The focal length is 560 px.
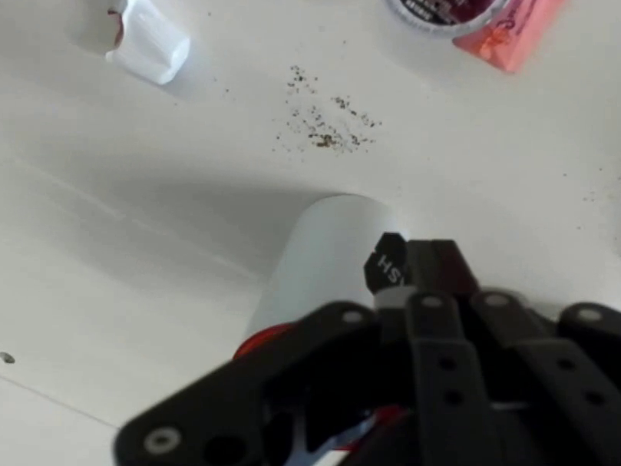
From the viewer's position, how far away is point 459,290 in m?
0.138

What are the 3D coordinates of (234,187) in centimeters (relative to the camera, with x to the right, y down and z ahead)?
(-4.4, -2.6, 32.7)

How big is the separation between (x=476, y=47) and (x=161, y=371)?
0.331m

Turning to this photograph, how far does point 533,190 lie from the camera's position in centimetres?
29.4

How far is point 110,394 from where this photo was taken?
1.552 feet

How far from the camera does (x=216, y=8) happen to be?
0.266 meters

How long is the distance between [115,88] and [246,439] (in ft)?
0.840

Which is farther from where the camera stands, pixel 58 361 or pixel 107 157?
pixel 58 361

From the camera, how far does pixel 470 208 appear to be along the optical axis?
30.8 centimetres

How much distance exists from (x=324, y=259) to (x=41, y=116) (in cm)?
18.1

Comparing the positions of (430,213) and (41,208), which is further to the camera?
(41,208)

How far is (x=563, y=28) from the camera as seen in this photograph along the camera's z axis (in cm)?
24.4

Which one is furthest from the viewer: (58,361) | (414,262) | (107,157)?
(58,361)

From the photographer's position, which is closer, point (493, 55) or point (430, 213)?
point (493, 55)

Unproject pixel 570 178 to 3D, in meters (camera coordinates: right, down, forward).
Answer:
(0.134, -0.028, 0.287)

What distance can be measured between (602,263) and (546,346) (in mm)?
245

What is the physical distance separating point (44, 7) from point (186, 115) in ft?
0.274

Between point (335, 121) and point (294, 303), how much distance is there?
97mm

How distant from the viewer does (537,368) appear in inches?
3.77

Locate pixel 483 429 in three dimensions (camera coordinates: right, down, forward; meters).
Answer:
(0.025, 0.028, 0.080)

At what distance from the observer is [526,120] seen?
272 millimetres

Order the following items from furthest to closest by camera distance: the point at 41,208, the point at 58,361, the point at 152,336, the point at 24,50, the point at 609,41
the point at 58,361 > the point at 152,336 > the point at 41,208 > the point at 24,50 > the point at 609,41

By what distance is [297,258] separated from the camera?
0.288m
